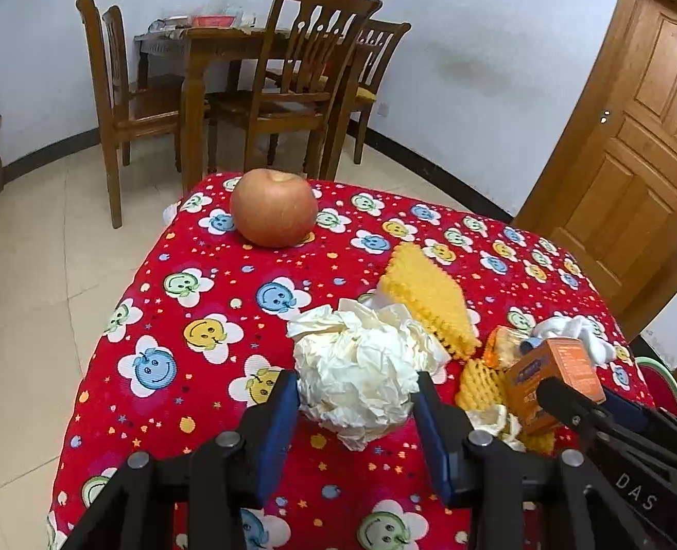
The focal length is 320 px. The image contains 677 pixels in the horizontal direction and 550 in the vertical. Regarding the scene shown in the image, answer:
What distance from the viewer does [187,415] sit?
15.0cm

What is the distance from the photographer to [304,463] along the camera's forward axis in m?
0.147

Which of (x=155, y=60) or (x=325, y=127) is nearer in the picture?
(x=325, y=127)

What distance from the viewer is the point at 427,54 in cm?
155.3

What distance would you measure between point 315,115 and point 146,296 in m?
1.142

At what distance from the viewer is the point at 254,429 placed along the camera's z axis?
0.254 ft

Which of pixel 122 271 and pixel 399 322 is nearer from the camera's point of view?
pixel 399 322

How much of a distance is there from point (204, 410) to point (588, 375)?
0.768ft

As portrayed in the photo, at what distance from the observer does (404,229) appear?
1.107 ft

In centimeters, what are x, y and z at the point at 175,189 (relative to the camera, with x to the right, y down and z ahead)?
(-77.3, -41.2, 132.2)

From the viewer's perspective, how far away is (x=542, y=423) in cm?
14.3

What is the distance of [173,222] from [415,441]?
0.921 feet

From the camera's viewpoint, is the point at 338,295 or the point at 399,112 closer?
the point at 338,295

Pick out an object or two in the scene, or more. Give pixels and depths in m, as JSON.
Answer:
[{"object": "red flowered tablecloth", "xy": [198, 421], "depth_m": 0.150}, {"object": "carton", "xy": [537, 371], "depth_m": 0.156}, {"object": "crumpled cream paper ball", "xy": [358, 369], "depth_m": 0.101}]

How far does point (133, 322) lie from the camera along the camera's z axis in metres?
0.181

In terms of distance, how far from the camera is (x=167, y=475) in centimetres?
6.0

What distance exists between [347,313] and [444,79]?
77.43 inches

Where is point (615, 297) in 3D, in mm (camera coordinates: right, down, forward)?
(1623, 96, 1333)
